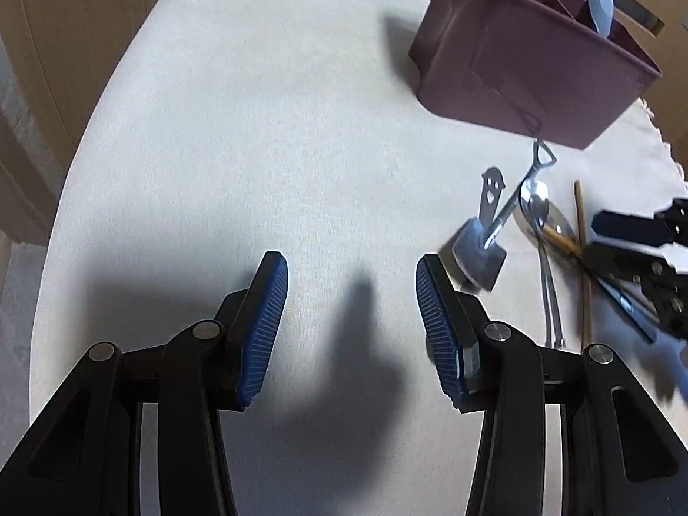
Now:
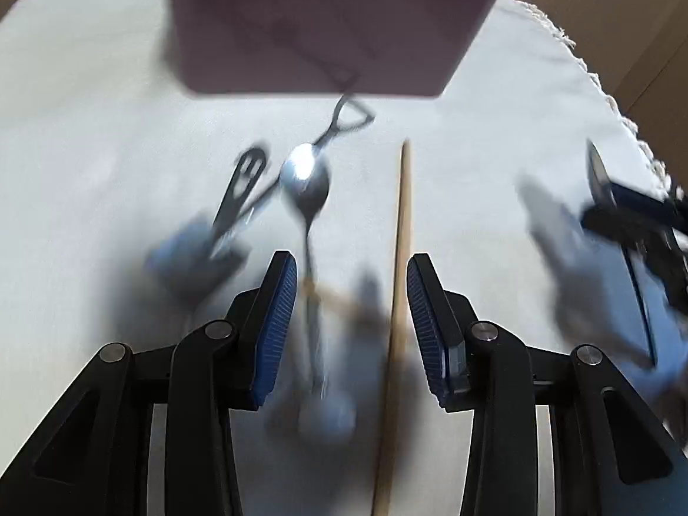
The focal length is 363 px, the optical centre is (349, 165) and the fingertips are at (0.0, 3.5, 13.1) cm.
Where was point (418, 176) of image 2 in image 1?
[585, 208]
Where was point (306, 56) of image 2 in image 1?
[508, 101]
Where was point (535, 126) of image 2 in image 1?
[638, 182]
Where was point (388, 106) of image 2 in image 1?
[558, 151]
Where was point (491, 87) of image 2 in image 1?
[611, 147]
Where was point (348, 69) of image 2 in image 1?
[536, 118]
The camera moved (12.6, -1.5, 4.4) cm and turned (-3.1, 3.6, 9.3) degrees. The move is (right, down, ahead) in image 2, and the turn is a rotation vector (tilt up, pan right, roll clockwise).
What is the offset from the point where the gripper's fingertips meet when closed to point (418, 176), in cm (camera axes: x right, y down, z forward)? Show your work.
In image 1: (585, 208)
Lens distortion: too large to triangulate
Estimated depth ≈ 19.9 cm
Right of the camera = (x - centre x) × depth / focal length = (418 - 349) × 19.9 / 363 = 3.8 cm
Down from the camera = (y - centre y) × depth / focal length = (176 - 165) × 19.9 / 363 = 0.6 cm
Offset = (right, down, depth) - fingertips = (3.8, 0.6, 19.9) - (0.0, 3.5, 13.1) = (3.8, -2.9, 6.8) cm
If I closed now, would that point be between the fingertips? no
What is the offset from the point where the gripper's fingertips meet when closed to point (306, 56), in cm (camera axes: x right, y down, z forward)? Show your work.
In image 1: (508, 101)
Lens distortion: too large to triangulate
Estimated depth ≈ 19.0 cm
Right of the camera ≈ -2.3 cm
Down from the camera ≈ -5.9 cm
Offset = (right, down, depth) - fingertips = (-2.3, -5.9, 19.0) - (0.0, 3.5, 13.1) = (-2.3, -9.4, 5.9) cm
If I closed now, would that point be between the fingertips? no
